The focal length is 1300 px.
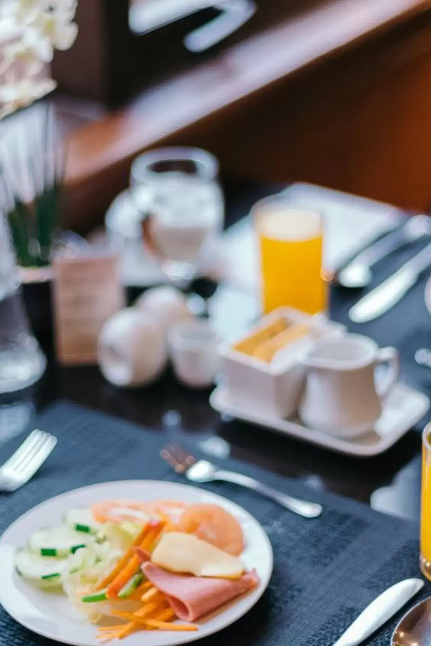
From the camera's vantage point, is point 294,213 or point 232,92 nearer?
point 294,213

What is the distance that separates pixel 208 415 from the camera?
1394 millimetres

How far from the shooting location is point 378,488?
1268 millimetres

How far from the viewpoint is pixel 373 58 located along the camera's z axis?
8.37ft

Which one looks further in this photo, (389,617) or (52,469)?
(52,469)

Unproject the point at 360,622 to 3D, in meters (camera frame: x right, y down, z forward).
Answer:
(0.12, 0.24, 1.07)

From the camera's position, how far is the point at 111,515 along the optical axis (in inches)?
45.9

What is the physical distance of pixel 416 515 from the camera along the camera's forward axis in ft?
4.02

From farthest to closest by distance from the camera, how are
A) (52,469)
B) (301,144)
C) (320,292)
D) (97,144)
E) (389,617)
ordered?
1. (301,144)
2. (97,144)
3. (320,292)
4. (52,469)
5. (389,617)

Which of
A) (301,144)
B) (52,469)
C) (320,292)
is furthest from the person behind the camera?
(301,144)

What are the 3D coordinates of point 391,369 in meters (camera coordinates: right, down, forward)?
(0.18, 0.05, 1.36)

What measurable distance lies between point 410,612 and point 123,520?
262mm

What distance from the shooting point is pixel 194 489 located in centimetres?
123

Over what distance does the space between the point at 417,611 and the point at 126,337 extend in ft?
1.56

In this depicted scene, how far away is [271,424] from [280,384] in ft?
0.14

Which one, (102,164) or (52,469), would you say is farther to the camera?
(102,164)

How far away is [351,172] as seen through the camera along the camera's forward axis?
262 cm

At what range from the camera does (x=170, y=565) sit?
1.09 metres

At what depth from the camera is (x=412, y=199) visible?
2885 mm

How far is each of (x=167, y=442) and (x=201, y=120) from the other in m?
0.79

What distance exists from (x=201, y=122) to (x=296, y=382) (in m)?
0.75

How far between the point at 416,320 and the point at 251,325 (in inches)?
7.9

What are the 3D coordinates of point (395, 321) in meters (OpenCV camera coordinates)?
(0.22, 0.00, 1.57)
